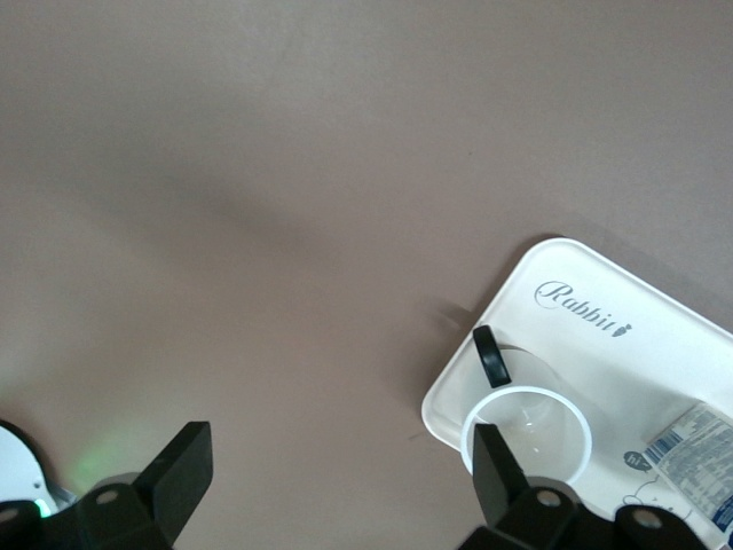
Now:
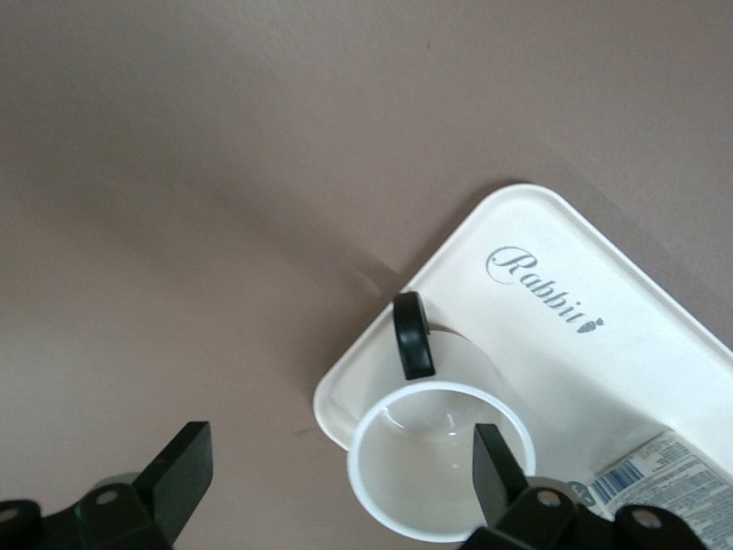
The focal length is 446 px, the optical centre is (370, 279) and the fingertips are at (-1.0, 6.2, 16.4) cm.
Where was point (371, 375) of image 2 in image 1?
[462, 387]
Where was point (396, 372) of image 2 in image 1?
[483, 384]
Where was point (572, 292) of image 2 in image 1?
[603, 308]
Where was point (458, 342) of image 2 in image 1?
[523, 355]
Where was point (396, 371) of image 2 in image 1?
[483, 383]
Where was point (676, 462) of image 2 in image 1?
[706, 426]
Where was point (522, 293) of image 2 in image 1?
[565, 314]
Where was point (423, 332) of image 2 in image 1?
[498, 353]
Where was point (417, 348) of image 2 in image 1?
[496, 365]
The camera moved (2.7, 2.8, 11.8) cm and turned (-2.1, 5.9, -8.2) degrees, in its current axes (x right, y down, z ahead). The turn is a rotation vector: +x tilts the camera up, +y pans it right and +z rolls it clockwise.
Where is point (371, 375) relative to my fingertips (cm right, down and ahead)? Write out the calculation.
Match in image 1: (462, 387)
Lens distortion: small
Corrected for the turn = (462, 387) rotated by (2.1, -5.9, 8.2) degrees = (400, 377)
Parallax in x = 400 - 371 = 29 px
Pixels from centre = 400 - 370 = 30 px
Depth = (focal length * move right - pixels from centre * move ahead) / parallax = (446 * 2.7 - 30 * 11.8) / 29 = (1204.2 - 354) / 29 = 850.2 / 29 = 29.3 cm
Right of the camera = (x - centre x) * depth / focal length = (371 - 370) * 29.3 / 446 = 0.1 cm
Down from the camera = (y - centre y) * depth / focal length = (375 - 279) * 29.3 / 446 = 6.3 cm
From the fingertips = (right, down, depth) - fingertips = (0.1, 6.3, 29.3) - (-1.0, 6.2, 16.4) = (1.1, 0.1, 12.9) cm
Between the fingers? no
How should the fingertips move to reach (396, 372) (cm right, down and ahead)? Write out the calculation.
Match in image 1: (483, 384)
Lens distortion: small
Corrected for the turn = (483, 384) rotated by (2.1, -5.9, 8.2) degrees = (420, 377)
Parallax in x = 420 - 396 = 24 px
Pixels from centre = 420 - 370 = 50 px
Depth = (focal length * move right - pixels from centre * move ahead) / parallax = (446 * 2.7 - 50 * 11.8) / 24 = (1204.2 - 590) / 24 = 614.2 / 24 = 25.6 cm
Right of the camera = (x - centre x) * depth / focal length = (396 - 370) * 25.6 / 446 = 1.5 cm
Down from the camera = (y - centre y) * depth / focal length = (372 - 279) * 25.6 / 446 = 5.3 cm
From the fingertips = (right, down, depth) - fingertips = (1.5, 5.3, 25.6) - (-1.0, 6.2, 16.4) = (2.5, -0.9, 9.2) cm
Between the fingers? no
